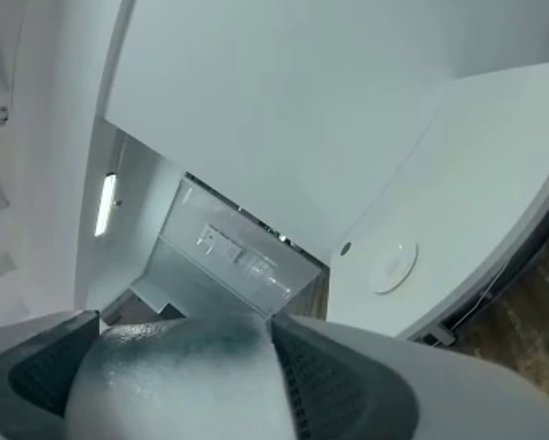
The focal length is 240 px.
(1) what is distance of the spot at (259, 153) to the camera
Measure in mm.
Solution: Approx. 1066 mm
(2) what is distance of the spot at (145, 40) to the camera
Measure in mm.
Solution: Approx. 895 mm
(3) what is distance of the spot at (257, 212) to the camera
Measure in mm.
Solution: Approx. 1192 mm
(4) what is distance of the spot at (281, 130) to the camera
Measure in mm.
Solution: Approx. 1008 mm
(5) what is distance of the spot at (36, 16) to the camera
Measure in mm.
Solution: Approx. 783 mm
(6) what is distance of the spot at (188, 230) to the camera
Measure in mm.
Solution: Approx. 4134 mm
